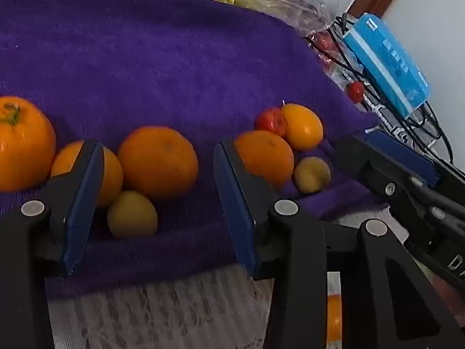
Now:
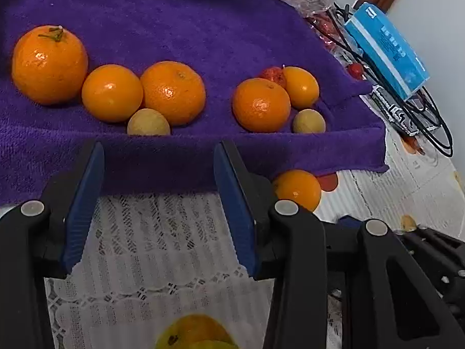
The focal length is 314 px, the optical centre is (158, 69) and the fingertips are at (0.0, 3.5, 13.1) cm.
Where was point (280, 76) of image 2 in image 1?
[281, 119]
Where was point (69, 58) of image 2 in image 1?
[30, 142]
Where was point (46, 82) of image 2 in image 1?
[6, 173]
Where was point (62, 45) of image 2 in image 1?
[19, 128]
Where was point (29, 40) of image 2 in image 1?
out of view
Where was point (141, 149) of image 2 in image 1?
[125, 250]
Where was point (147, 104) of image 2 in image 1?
[130, 185]
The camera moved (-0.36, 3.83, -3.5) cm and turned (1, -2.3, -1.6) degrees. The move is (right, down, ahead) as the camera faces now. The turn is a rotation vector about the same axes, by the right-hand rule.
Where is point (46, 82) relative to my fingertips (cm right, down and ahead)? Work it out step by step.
Same point in image 1: (6, 173)
Lens distortion: too large to triangulate
Estimated depth ≈ 15.4 cm
Right of the camera ≈ -5.8 cm
Down from the camera ≈ 0.7 cm
Offset = (right, down, depth) − fingertips = (-5.8, 0.7, 15.4) − (0.0, 3.5, 13.1) = (-5.8, -2.8, 2.3) cm
Would closing now pinch that exact spot? no
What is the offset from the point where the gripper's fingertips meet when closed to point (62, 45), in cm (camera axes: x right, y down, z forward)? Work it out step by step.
Same point in image 1: (19, 128)
Lens distortion: significant, but it mostly cancels in the depth
Without the rotation = (19, 128) rotated by (-1, 2.3, 1.6) degrees = (32, 129)
Shift in y = 129 − 45 = 84 px
Pixels from centre = 129 − 69 = 60 px
Depth = (focal length × move down − pixels from centre × move ahead) ÷ shift = (314 × 3.83 − 60 × (-3.5)) ÷ 84 = (1202.62 − (-210)) ÷ 84 = 1412.62 ÷ 84 = 16.8 cm
Right of the camera ≈ -5.4 cm
Down from the camera ≈ -1.3 cm
Offset = (right, down, depth) − fingertips = (-5.4, -1.3, 16.8) − (0.0, 3.5, 13.1) = (-5.4, -4.8, 3.7) cm
Would closing now pinch that exact spot? no
